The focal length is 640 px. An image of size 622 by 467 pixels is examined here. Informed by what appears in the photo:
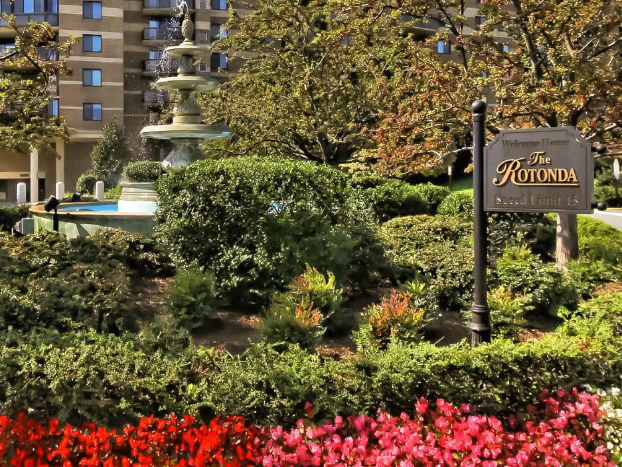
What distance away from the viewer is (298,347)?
179 inches

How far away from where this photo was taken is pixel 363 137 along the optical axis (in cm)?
1777

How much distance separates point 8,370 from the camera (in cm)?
380

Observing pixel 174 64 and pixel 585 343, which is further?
pixel 174 64

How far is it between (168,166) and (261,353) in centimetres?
651

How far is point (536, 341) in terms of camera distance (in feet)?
16.0

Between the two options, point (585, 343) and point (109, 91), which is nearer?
point (585, 343)

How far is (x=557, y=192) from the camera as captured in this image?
5.02m

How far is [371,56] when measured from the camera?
18.2m

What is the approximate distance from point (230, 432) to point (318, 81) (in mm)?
15004

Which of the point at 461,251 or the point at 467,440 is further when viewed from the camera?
the point at 461,251

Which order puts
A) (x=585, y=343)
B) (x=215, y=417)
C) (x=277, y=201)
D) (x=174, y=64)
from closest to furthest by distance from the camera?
(x=215, y=417) → (x=585, y=343) → (x=277, y=201) → (x=174, y=64)

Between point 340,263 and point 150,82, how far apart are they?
3574 centimetres

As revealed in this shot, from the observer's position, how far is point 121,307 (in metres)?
5.87

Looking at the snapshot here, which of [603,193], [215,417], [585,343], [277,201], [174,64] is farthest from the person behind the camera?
[174,64]

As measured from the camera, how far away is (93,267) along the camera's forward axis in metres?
6.63

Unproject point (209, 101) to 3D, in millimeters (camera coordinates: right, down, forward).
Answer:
(-3487, -4498, 21338)

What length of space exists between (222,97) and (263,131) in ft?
16.7

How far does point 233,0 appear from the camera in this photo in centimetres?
4105

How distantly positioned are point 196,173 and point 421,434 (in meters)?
3.76

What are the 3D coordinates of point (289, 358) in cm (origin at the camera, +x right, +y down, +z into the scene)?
(-16, 80, 437)

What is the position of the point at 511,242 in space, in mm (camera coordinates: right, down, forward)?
(2751, 70, 9540)

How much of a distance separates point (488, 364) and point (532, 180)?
1564 millimetres
